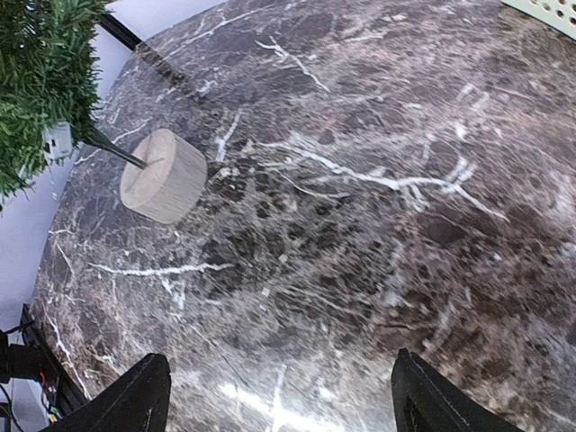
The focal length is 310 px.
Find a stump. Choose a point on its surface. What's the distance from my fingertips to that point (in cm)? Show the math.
Where the fingertips would meet: pixel (280, 373), depth ≈ 9.4 cm
Stump: pixel (163, 191), depth ≈ 27.8 cm
Forward = object depth - fingertip depth = 27.8 - 9.4 = 18.4 cm
Right of the fingertips ≈ -11.1 cm
Down from the fingertips ≈ -7.6 cm
Total distance = √(forward² + right² + down²) = √(18.4² + (-11.1)² + (-7.6)²) = 22.8 cm
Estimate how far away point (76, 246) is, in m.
0.44
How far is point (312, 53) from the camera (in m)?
0.31
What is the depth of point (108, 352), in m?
0.32
